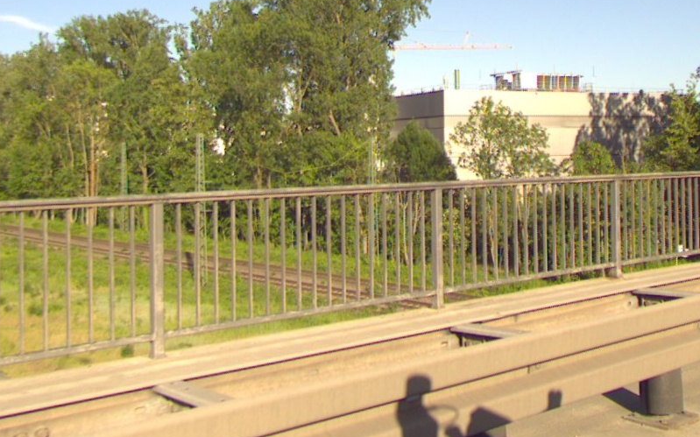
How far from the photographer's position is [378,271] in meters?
71.9

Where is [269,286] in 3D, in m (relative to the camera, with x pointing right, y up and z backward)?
(-5.79, -4.60, -63.26)

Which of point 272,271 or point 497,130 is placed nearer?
point 497,130

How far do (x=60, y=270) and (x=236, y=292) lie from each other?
52.5 ft

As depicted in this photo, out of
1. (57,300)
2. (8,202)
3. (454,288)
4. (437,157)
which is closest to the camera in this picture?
(8,202)

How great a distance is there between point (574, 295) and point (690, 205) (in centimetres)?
5086

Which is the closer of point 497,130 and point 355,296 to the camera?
point 355,296

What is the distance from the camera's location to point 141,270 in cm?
7050

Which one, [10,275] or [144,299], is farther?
[10,275]

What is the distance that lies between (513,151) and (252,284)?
22476 mm

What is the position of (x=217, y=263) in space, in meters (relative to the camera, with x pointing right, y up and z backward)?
(-12.03, -3.83, -80.10)

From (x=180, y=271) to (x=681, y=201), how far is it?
6422 centimetres

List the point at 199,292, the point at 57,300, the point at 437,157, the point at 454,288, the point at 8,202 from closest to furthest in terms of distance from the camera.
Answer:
the point at 8,202 → the point at 57,300 → the point at 199,292 → the point at 454,288 → the point at 437,157

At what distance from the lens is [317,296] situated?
60096mm

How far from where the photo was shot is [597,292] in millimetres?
58338

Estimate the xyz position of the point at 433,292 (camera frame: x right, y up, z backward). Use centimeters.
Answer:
(585, -499, -6211)

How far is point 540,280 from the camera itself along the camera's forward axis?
2557 inches

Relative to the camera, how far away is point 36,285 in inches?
2518

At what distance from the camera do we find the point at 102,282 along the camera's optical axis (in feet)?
215

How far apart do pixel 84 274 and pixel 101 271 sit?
4.46m

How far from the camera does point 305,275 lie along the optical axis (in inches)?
2809

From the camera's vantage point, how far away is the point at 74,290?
2450 inches

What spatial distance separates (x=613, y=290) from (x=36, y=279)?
137 feet
